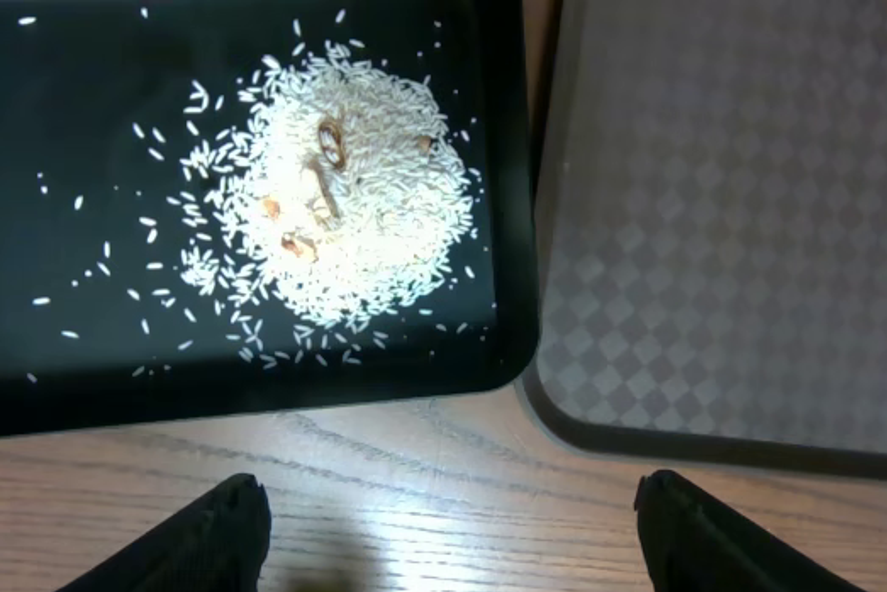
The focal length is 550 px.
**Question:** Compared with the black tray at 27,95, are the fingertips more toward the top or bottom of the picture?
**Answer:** bottom

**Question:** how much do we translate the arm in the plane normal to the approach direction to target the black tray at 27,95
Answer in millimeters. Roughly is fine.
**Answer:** left 181, up 51

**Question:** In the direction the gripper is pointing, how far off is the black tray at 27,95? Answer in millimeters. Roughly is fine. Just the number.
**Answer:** 180

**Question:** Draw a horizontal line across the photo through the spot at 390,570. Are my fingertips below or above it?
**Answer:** above

